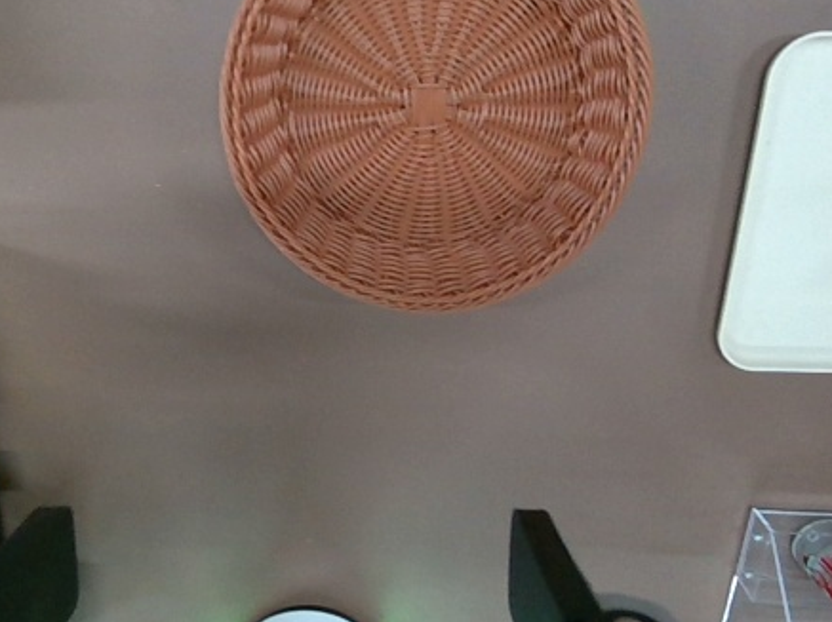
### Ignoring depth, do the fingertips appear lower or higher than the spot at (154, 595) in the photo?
higher

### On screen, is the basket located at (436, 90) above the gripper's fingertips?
yes

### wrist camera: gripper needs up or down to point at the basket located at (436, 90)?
up

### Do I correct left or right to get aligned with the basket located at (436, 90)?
right

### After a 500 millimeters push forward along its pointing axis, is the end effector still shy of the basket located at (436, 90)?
no

